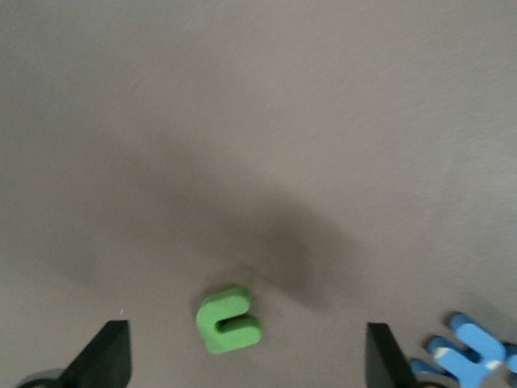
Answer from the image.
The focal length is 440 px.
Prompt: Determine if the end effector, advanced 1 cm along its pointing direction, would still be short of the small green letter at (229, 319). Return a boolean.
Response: true

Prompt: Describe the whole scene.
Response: A plain greyish-beige surface fills most of the view, with a soft dark shadow across the middle. A green curved piece sits near the bottom between two dark gripper fingers. Something blue with rounded arms is partly visible in the bottom right corner.

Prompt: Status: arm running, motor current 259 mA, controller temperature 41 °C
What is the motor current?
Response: 259 mA

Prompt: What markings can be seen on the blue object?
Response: It has a few small pale patches on its blue surface.

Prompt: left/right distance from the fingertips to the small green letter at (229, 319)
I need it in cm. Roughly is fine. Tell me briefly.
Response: Should be 1 cm to the left.

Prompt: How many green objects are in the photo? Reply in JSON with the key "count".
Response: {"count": 1}

